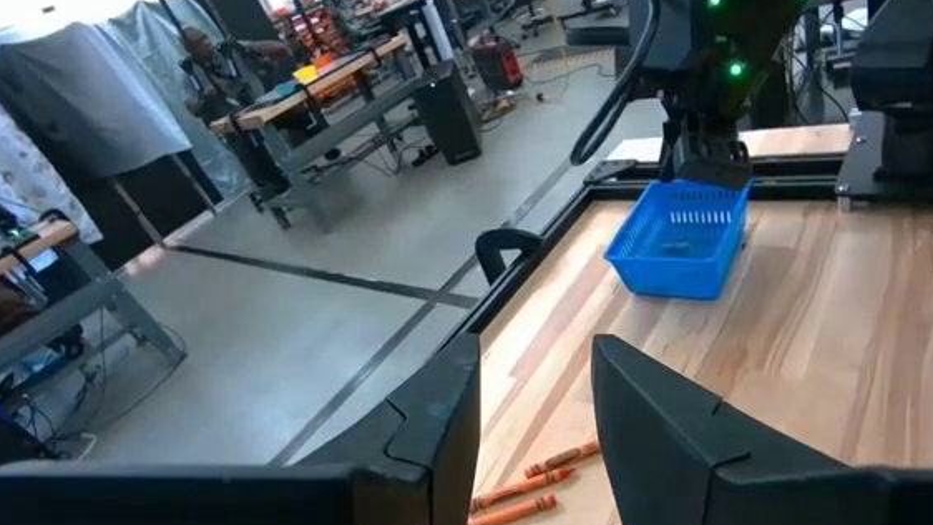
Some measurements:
Prompt: Compared with the orange crayon at (x=483, y=522), which side is the blue basket at (x=679, y=264) on in the image, left or right?
Response: right

Prompt: up or down in the image to move the gripper away from the orange crayon at (x=483, y=522)?
Response: up

Prompt: To drag the blue basket at (x=679, y=264) across to the orange crayon at (x=483, y=522), does it go up or down in the image?
Response: down

